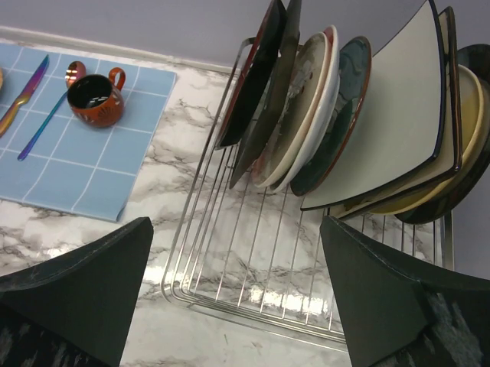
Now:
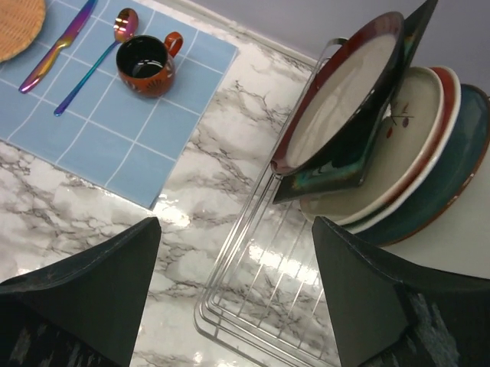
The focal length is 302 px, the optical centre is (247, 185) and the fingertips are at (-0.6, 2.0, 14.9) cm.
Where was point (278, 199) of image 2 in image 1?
[232, 185]
